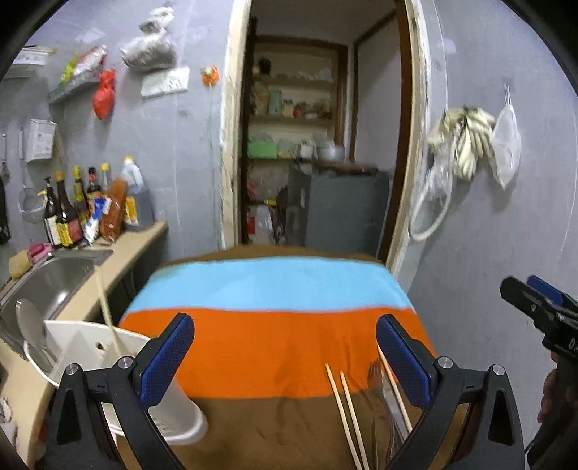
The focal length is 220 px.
Input: Guess how far the beige counter at 137,239 is from the lens. (in cm)
Output: ~57.8 cm
Input: In this picture, how far from the camera is the point at 466,216? (in cm)
Output: ~59.7 cm
Input: Depth estimate for the doorway at 318,127, please. (in cm)
Output: ~182.3 cm
Input: Taking depth into account, what's the distance between the beige counter at 137,239 and the point at 466,216? (in cm)
Output: ~111.3 cm
Input: Find the depth of the point at 262,307. (in cm)
Output: ~35.6 cm
Input: Which sits further from the lens, the striped cloth at 275,344 or the point at 206,96?
Output: The point at 206,96
Input: The point at 347,171 and the point at 297,395: which of them is farther from the lens?
Output: The point at 347,171
